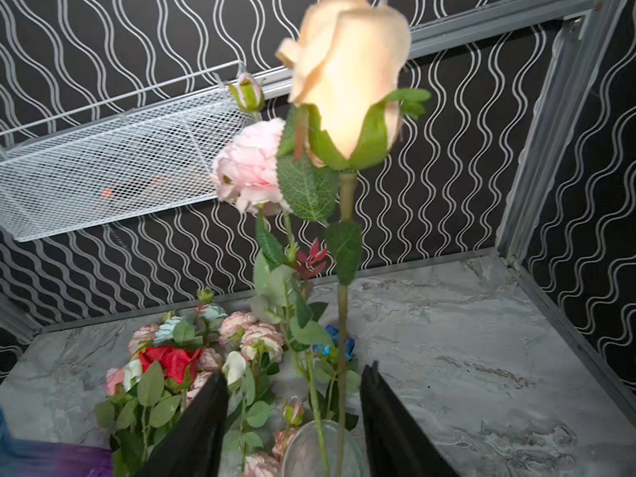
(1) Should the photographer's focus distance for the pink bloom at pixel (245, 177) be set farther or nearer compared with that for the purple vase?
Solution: nearer
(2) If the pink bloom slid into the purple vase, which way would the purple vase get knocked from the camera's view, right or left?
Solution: left
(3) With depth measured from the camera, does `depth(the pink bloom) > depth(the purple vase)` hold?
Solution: no
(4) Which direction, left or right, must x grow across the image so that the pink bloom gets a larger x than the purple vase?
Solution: right
